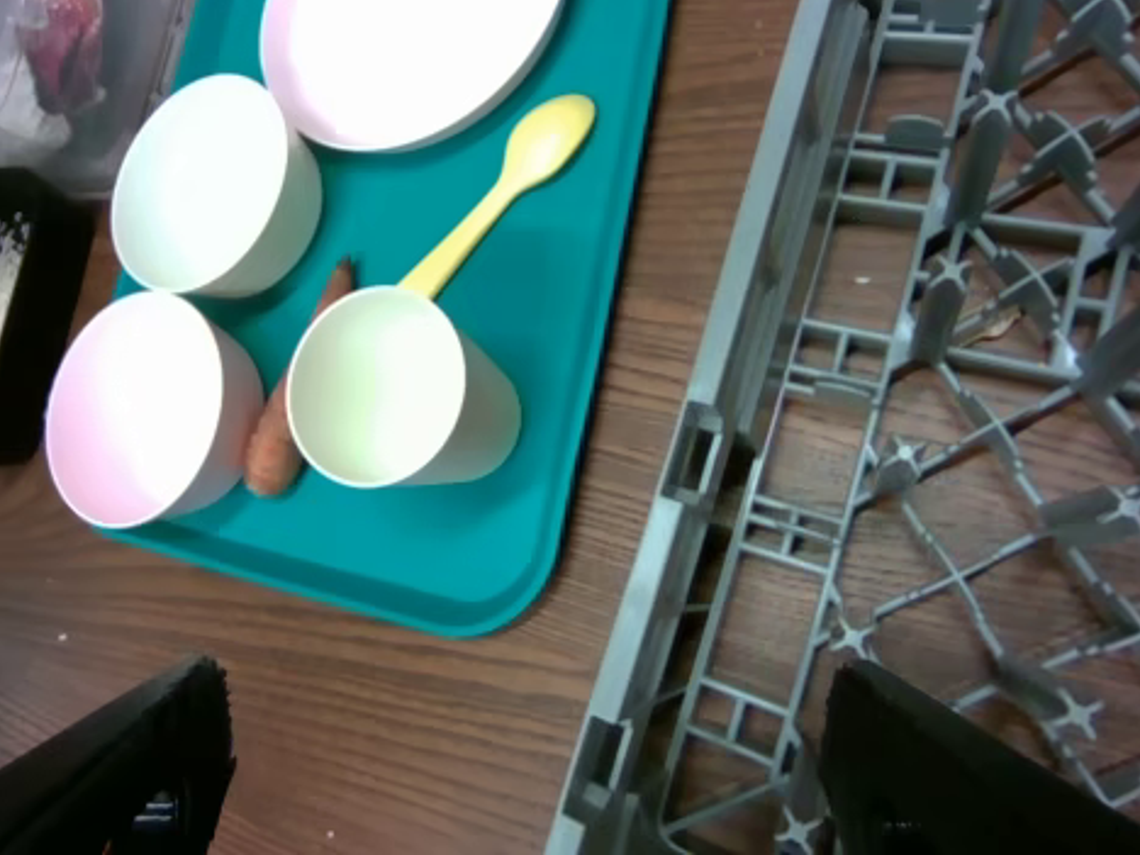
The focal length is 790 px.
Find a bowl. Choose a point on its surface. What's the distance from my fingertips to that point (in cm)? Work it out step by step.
Where the fingertips would meet: at (522, 703), depth ≈ 9.5 cm
Bowl: at (159, 393), depth ≈ 43.5 cm
Forward = object depth - fingertip depth = 43.5 - 9.5 = 34.0 cm
Right of the fingertips ≈ -20.1 cm
Down from the fingertips ≈ -4.6 cm
Distance = √(forward² + right² + down²) = √(34.0² + (-20.1)² + (-4.6)²) = 39.8 cm
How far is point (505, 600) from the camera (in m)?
0.339
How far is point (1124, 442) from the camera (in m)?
0.264
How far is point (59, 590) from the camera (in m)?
0.456
